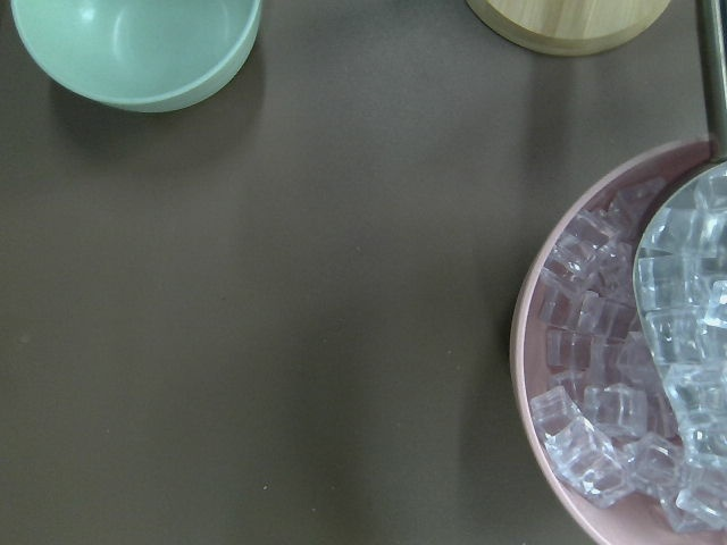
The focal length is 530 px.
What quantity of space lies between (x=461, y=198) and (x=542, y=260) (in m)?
0.11

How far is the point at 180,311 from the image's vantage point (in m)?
0.33

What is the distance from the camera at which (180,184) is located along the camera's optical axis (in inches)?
13.02

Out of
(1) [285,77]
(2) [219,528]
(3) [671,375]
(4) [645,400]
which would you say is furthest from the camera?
(1) [285,77]

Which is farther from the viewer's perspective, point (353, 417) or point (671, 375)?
point (353, 417)

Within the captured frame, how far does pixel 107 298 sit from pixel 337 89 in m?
0.20

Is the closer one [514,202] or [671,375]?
[671,375]

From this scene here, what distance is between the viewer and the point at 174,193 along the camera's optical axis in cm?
33.0

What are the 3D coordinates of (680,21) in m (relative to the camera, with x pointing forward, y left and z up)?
(0.336, -0.203, 0.161)

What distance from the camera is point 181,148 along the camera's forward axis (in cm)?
33.3

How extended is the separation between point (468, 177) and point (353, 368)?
138 mm

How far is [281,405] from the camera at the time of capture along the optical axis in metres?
0.32

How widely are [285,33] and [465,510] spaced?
1.040ft

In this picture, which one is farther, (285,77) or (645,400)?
(285,77)

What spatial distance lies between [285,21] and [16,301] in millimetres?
245

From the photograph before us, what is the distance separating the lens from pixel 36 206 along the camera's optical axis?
1.085 feet

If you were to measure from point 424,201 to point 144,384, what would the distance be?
20.6cm

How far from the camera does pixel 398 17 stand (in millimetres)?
338

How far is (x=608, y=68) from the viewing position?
0.33 meters

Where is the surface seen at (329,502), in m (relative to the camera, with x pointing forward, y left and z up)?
(0.315, 0.021, -0.139)

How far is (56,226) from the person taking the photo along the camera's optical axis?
329mm

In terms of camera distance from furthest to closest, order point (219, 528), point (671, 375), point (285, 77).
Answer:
point (285, 77) → point (219, 528) → point (671, 375)

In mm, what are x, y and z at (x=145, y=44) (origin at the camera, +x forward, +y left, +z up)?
(333, 139, 144)
